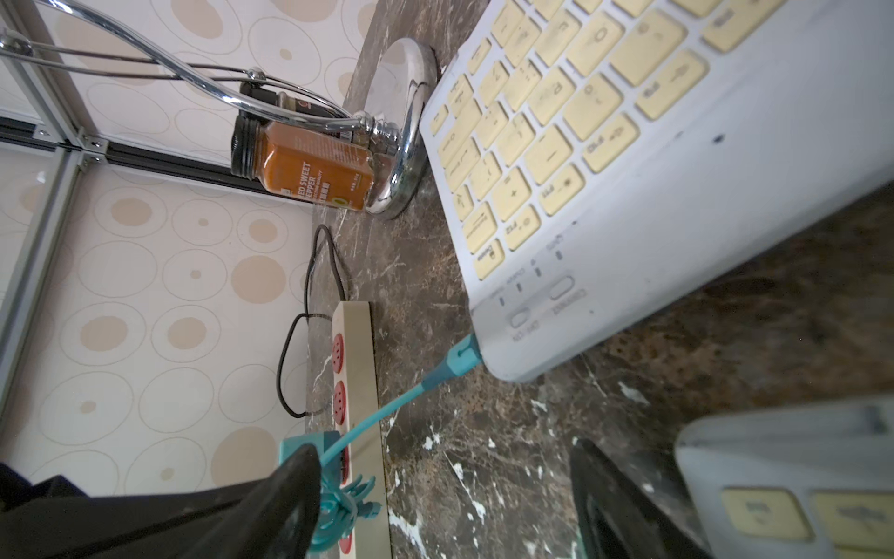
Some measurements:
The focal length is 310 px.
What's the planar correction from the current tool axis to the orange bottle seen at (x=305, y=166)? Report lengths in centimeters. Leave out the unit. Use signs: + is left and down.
+11.3, -5.1
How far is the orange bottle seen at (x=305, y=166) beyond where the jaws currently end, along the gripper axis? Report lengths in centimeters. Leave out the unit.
19.6
